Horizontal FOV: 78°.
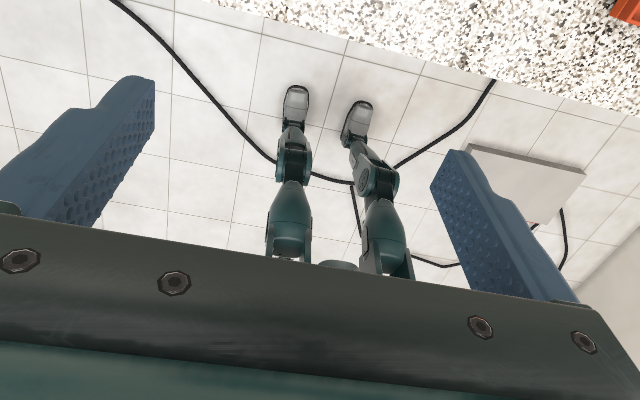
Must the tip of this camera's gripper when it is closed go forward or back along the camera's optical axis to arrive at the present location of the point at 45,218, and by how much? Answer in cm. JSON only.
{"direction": "back", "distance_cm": 7.2}

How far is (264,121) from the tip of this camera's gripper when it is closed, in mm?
1485

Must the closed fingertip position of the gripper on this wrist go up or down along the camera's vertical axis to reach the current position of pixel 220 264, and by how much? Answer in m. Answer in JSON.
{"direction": "down", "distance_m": 0.034}

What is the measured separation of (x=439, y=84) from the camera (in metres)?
1.513

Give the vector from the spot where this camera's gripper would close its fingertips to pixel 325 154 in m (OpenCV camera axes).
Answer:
(0.029, -0.172, 1.542)

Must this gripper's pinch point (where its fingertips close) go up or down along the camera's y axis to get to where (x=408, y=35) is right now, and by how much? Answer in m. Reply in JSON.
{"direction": "up", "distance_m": 0.187}

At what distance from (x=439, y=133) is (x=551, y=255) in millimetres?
1053

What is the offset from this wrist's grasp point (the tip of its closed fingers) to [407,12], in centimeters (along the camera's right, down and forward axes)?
(11.3, -20.8, 33.6)

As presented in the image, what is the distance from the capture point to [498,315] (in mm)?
70

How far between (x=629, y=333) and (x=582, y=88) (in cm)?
198.5

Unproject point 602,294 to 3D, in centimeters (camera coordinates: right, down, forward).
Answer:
(152.3, 50.9, 212.5)

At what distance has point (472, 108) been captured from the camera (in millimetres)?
1578

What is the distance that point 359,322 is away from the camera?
0.061 metres

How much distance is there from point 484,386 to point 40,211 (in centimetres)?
8.7

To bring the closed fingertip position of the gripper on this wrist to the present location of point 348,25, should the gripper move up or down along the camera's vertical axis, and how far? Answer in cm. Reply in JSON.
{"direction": "up", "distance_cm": 19.6}

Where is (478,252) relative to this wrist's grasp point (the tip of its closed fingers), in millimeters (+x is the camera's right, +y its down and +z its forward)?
(55, 40, -28)

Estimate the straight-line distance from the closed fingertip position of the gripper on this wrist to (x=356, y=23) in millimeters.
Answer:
399

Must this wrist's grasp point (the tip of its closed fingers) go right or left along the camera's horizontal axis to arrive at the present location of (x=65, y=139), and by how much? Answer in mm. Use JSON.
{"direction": "left", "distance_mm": 57}

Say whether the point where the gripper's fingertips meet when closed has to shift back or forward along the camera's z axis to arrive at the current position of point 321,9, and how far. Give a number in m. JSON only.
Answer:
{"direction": "forward", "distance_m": 0.332}

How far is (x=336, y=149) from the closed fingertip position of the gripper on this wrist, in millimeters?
1542
